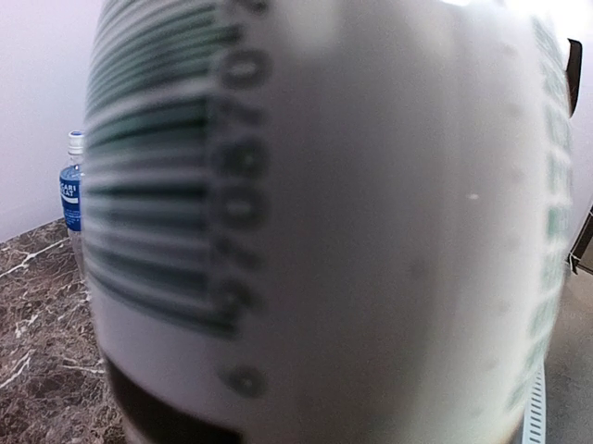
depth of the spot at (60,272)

Approx. 382 mm.

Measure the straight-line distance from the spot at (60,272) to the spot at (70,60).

Approx. 372 mm.

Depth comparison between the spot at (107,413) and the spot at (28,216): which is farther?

The spot at (28,216).

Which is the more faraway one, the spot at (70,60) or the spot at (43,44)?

The spot at (70,60).

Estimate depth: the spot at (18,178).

Approx. 422 mm.

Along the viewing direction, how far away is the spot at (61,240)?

Approx. 442 mm.

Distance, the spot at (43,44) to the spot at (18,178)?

Approx. 241 mm.

